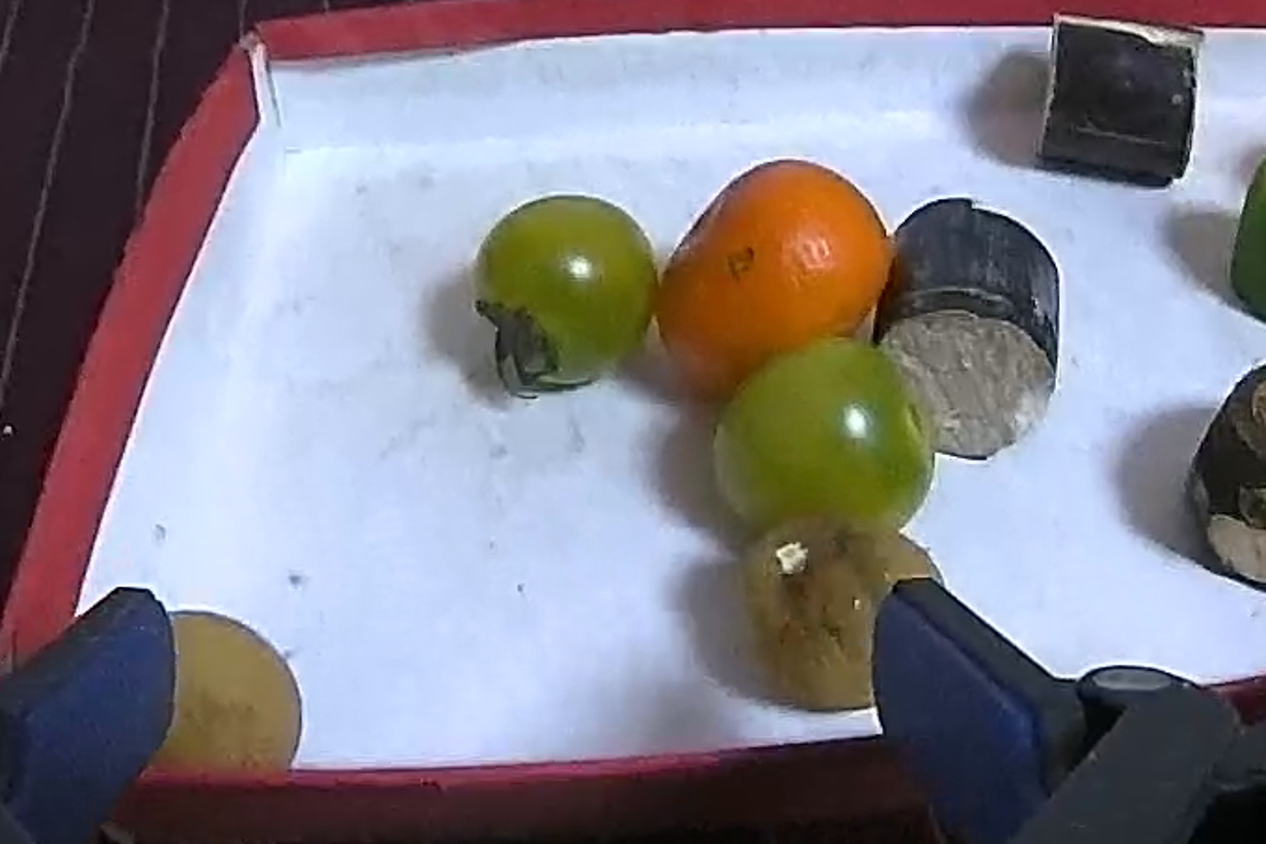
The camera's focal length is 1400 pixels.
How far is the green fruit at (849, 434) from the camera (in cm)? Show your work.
Actual size ≈ 3.3 cm
Edge pixels: (715, 434), (929, 434)
Size in pixels = 929 − 715 = 214 px
Distance = focal length × actual size / size in pixels = 1400 × 3.3 / 214 = 21.6 cm
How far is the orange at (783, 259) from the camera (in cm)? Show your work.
Actual size ≈ 4.3 cm
Edge pixels: (656, 326), (875, 211)
Size in pixels = √((875 − 656)² + (326 − 211)²) = 247 px
Distance = focal length × actual size / size in pixels = 1400 × 4.3 / 247 = 24.4 cm
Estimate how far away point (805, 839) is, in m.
0.181
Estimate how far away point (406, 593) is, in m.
0.222
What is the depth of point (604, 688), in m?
0.204
